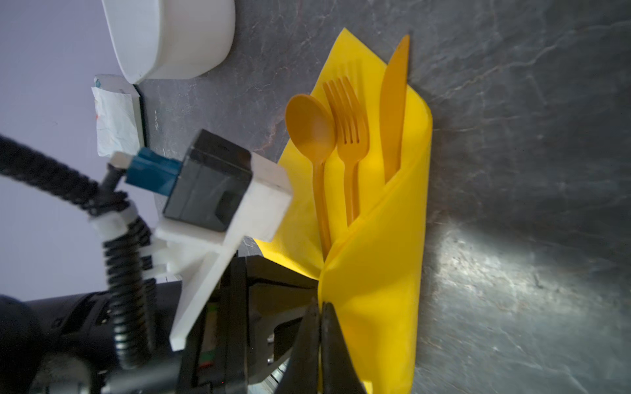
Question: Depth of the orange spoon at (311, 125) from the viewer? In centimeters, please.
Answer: 15

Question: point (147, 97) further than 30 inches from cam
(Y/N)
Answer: N

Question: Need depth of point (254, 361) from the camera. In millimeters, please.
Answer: 132

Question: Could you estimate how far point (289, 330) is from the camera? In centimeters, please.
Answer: 14

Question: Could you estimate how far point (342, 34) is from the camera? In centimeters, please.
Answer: 13

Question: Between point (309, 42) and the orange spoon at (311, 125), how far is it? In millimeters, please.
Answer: 55

